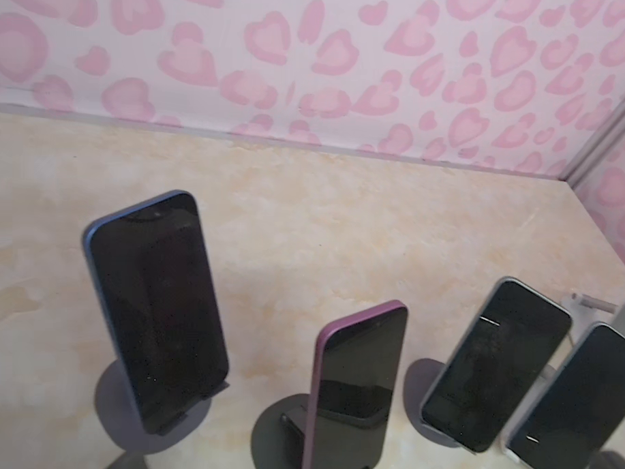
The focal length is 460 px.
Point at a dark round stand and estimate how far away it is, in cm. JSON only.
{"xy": [416, 371], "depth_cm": 48.3}
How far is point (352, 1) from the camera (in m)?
0.550
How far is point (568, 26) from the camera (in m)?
0.671
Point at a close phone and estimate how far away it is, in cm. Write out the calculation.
Location: (603, 379)
Opposite edges: (550, 382), (614, 430)
Size in pixels = √((614 − 550)² + (430 − 382)²) = 80 px
Real size ≈ 7.1 cm
Depth = focal length × real size ÷ size in pixels = 460 × 7.1 ÷ 80 = 40.8 cm
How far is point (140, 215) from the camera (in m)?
0.270
